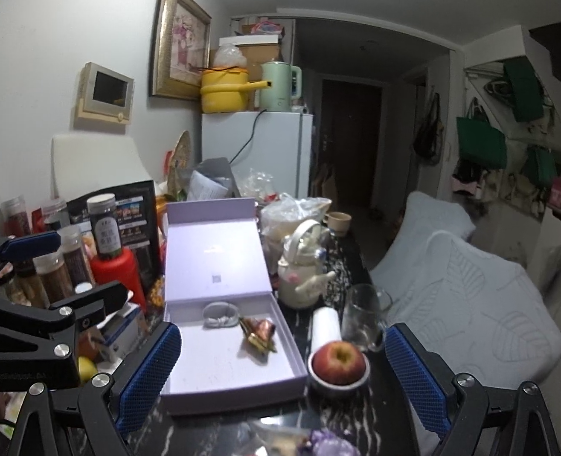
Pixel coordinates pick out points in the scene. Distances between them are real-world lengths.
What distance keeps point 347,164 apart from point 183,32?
333.3 cm

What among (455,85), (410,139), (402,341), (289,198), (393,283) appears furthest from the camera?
(410,139)

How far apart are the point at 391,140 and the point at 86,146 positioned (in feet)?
11.90

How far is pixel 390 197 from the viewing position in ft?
11.22

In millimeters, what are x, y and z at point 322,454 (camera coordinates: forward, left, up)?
(234, -53, -281)

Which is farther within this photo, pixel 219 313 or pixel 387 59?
pixel 387 59

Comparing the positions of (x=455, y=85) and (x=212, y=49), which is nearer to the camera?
(x=212, y=49)

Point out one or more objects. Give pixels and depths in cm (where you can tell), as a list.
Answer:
- white teapot-like vessel (301, 272): 52.5 cm
- open lilac box (228, 366): 40.5 cm
- grey hair tie (220, 314)
- glass mug (363, 315)
- white fridge (256, 149): 115.1 cm
- yellow pot (225, 91): 102.7 cm

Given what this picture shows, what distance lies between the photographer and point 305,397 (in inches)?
13.91

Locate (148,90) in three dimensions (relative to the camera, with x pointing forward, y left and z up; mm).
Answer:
(775, 477, 508)

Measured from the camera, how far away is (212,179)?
757 millimetres

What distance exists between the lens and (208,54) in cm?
111.6

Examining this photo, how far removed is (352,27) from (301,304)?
211.2 centimetres

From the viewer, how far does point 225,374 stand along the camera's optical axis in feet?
1.27

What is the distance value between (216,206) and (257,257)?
0.540 feet

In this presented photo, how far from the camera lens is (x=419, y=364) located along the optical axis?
2.97 inches

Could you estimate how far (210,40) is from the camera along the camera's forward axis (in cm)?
110.9

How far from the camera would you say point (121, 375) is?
0.221 ft
